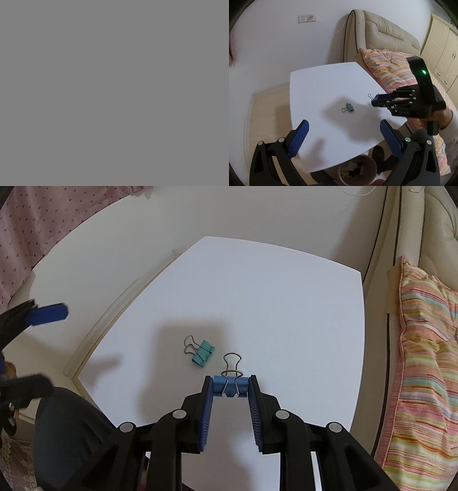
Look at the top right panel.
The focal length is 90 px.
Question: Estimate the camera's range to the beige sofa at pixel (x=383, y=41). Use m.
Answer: 0.670

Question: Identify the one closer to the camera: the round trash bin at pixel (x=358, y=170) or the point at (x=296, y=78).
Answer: point at (x=296, y=78)

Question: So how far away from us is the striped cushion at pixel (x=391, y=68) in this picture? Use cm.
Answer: 57.5

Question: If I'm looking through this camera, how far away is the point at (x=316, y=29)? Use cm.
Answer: 62.3

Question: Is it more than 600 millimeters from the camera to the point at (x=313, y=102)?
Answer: No.

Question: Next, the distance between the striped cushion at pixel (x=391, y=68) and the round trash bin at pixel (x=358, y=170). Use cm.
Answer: 77.1

